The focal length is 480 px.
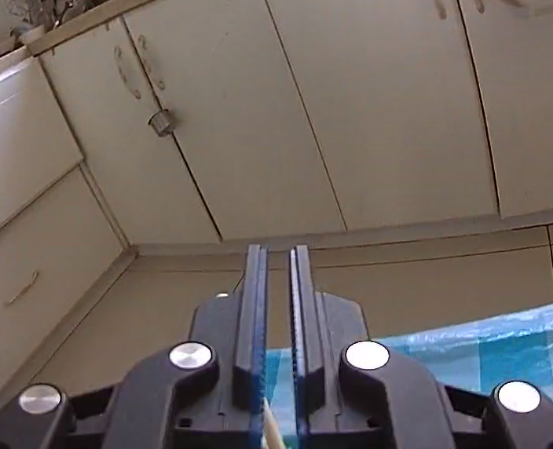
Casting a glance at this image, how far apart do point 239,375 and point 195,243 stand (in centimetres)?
134.0

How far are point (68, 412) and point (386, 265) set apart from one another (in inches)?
43.21

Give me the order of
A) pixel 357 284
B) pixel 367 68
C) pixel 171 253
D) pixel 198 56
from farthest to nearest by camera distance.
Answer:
pixel 171 253, pixel 357 284, pixel 198 56, pixel 367 68

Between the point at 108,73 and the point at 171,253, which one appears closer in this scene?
the point at 108,73

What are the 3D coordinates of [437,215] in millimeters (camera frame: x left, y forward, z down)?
(-364, 1056, -13)

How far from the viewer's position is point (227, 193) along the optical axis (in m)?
1.234

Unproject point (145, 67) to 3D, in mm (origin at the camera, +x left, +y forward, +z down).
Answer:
(314, 1079, -368)

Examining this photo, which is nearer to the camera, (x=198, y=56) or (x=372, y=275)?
(x=198, y=56)

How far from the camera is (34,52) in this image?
1.167 meters

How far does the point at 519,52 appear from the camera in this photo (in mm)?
765

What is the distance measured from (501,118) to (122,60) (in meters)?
0.873

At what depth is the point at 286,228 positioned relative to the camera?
4.083 feet

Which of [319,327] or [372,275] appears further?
[372,275]

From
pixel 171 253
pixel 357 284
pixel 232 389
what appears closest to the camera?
pixel 232 389

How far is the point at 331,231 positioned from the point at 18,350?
0.885m

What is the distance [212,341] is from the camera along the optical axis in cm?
9.1

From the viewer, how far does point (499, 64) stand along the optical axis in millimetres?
794

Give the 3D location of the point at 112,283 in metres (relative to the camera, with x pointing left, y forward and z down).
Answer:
(0.511, 1.459, 0.198)

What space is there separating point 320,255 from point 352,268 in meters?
0.112

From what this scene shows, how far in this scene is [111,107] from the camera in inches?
46.77

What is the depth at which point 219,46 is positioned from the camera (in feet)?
3.235

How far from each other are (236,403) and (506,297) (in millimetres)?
958

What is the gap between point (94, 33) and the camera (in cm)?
106.8
